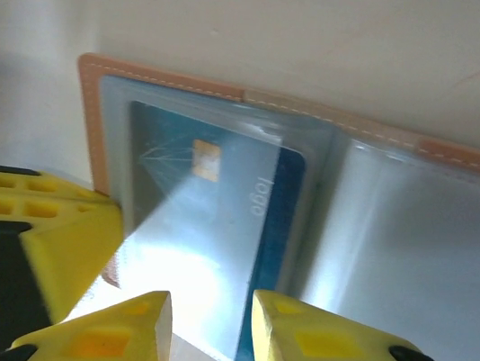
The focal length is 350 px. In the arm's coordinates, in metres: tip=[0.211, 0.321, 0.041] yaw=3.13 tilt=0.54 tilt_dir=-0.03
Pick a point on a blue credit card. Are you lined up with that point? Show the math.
Blue credit card: at (210, 219)
Where the gripper would land: (240, 272)
Error right in the picture ≈ -0.010 m
Error up in the picture ≈ 0.016 m
Picture right, in the arm's axes = (cos(yaw), sin(yaw)) = (cos(3.13), sin(3.13)) = (-1.000, 0.012)
Picture up, in the arm's axes = (-sin(yaw), cos(yaw)) = (-0.012, -1.000)
Move = error right * picture right + error up * picture up = -0.010 * (-1.000, 0.012) + 0.016 * (-0.012, -1.000) = (0.010, -0.016) m
Target = tip + move = (0.211, 0.321) + (0.010, -0.016) = (0.221, 0.305) m
Distance to move = sqrt(0.010^2 + (-0.016)^2) = 0.019 m
Lined up (within 0.02 m)? 0.019 < 0.02, so yes
